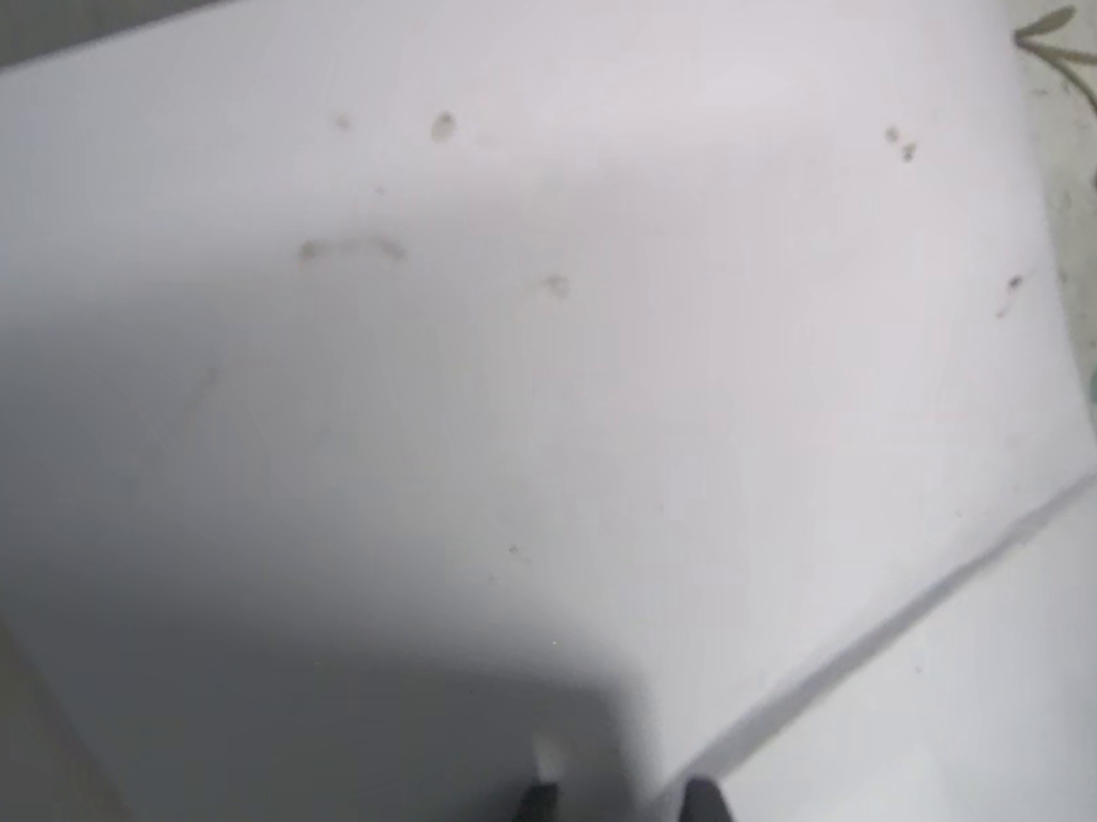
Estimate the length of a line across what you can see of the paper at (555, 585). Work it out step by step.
Physical size ≈ 12.4 cm
Endpoints: (72, 732), (1088, 425)
Size in the image = √((1088 − 72)² + (732 − 425)²) = 1061 px
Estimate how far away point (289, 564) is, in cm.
8.5
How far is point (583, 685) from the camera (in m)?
0.10
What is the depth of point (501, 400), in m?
0.09
